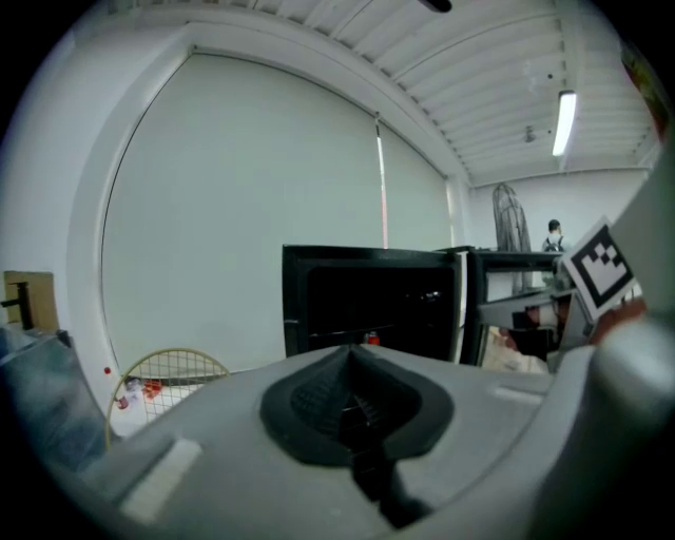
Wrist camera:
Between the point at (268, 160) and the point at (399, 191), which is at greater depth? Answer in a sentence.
The point at (399, 191), it's more distant.

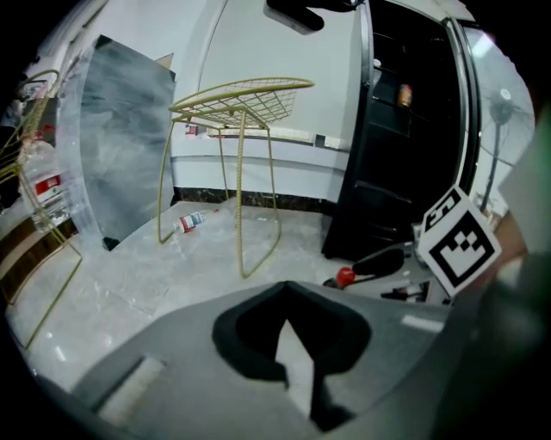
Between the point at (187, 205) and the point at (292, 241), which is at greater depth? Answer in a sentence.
The point at (187, 205), it's more distant.

